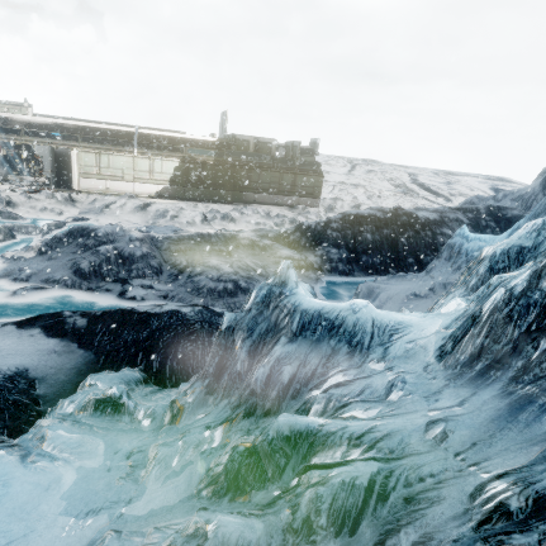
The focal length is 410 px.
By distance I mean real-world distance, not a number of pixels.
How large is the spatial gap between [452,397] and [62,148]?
30602mm

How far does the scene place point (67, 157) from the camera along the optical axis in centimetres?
2779

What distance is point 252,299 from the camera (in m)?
4.91

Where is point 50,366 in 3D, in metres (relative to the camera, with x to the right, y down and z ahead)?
(-4.34, 1.83, 7.56)

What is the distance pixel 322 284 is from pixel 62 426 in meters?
12.6

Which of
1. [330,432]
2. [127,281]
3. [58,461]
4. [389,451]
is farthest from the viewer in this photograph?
[127,281]

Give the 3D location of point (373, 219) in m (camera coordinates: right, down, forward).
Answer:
(5.18, -2.71, 21.79)

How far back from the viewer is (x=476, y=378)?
2.87m

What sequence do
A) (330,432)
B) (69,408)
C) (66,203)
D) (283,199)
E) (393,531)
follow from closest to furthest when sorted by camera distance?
(393,531)
(330,432)
(69,408)
(66,203)
(283,199)

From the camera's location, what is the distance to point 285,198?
32.6 metres

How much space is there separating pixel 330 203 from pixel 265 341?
32.7 m

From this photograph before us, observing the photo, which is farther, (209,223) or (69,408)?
(209,223)

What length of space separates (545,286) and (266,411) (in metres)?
2.48

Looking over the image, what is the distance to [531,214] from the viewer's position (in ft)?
45.0

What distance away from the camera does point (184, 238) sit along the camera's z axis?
1607cm

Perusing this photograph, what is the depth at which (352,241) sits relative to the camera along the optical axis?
20.5 meters

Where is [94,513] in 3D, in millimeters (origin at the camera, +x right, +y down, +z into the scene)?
(-1761, 2369, 3736)

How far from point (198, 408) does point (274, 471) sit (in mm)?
1919

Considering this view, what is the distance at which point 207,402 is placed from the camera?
4673mm

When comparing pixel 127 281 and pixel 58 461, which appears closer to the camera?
pixel 58 461

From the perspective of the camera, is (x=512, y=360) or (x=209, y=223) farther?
(x=209, y=223)

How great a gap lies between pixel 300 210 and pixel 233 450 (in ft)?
98.7

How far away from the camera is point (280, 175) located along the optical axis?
3195cm
